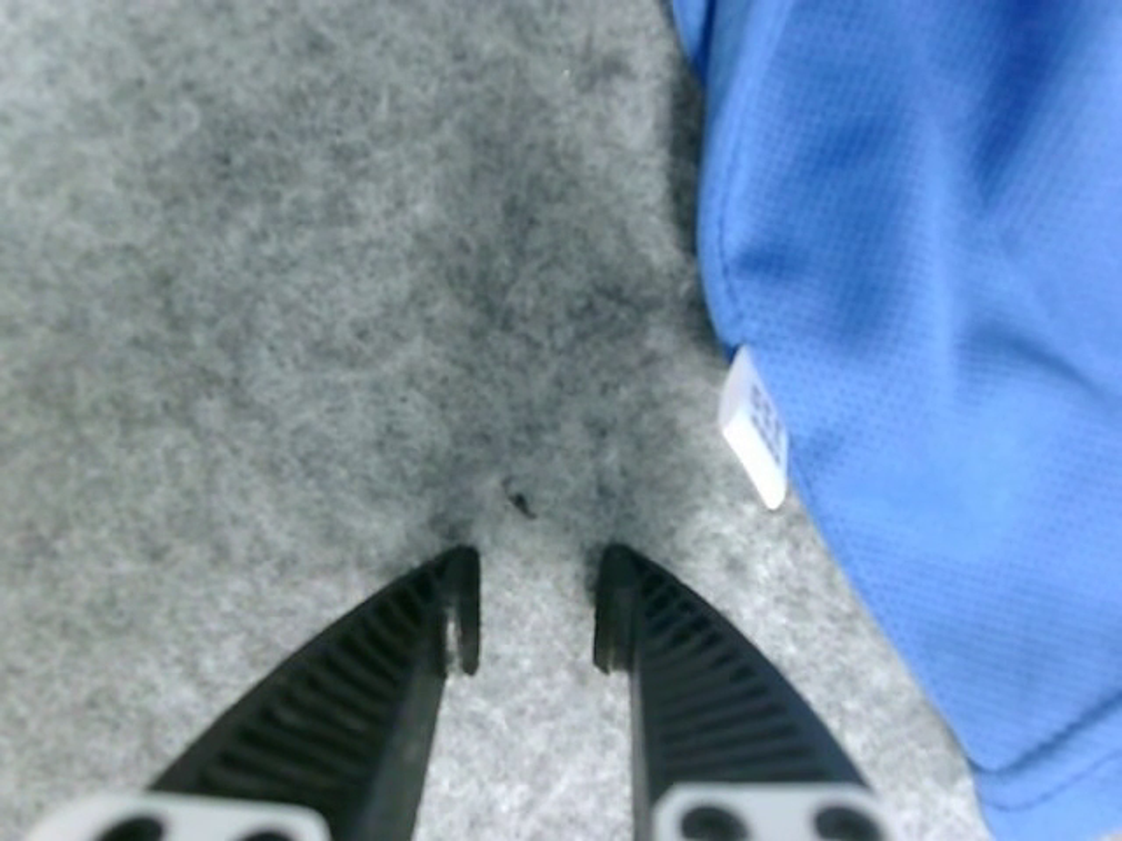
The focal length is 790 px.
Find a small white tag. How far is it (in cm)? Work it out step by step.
Position in the image: (754, 426)
Edge pixels: (727, 376), (784, 498)
Apparent span = sqrt((784 - 727)^2 + (498 - 376)^2) = 135 px
Actual span: about 1.9 cm
Distance = focal length * actual span / apparent span = 790 * 1.9 / 135 = 11.1 cm
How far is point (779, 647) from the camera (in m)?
0.123
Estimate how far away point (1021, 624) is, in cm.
12.1
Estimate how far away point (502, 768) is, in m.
0.123
